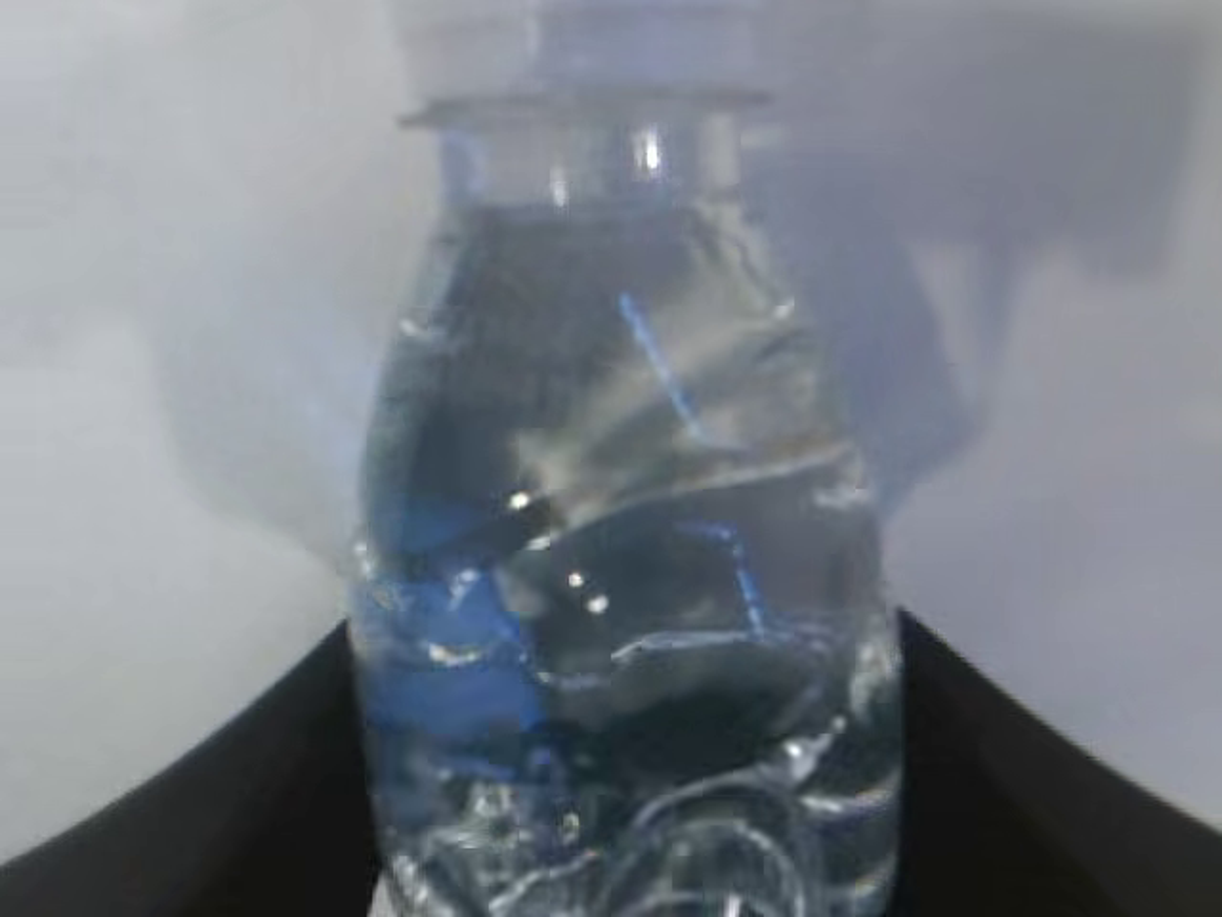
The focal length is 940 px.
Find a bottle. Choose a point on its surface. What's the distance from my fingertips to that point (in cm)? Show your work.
Where the fingertips would meet: pixel (629, 674), depth ≈ 12.0 cm
Bottle: pixel (579, 325), depth ≈ 12.0 cm
Ahead = object depth − fingertip depth = 12.0 − 12.0 = 0.0 cm
Right of the fingertips ≈ -0.6 cm
Down from the fingertips ≈ -4.5 cm
Total distance = √(ahead² + right² + down²) = √(0.0² + (-0.6)² + (-4.5)²) = 4.5 cm
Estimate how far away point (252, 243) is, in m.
0.117
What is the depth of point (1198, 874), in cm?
6.6
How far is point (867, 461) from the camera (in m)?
0.132
